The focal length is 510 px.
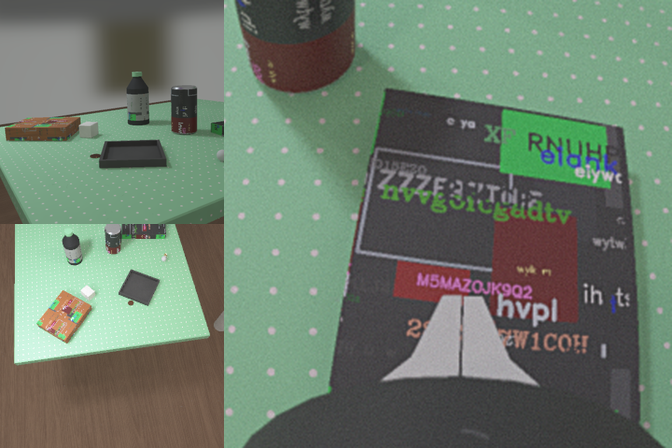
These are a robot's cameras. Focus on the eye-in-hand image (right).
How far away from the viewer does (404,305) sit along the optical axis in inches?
8.36

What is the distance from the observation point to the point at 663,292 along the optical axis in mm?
256

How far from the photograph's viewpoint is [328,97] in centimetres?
28.1

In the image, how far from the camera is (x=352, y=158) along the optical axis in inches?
10.48

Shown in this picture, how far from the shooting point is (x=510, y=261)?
0.743ft

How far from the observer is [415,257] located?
0.22 metres

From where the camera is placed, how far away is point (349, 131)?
273mm

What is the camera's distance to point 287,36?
0.23m
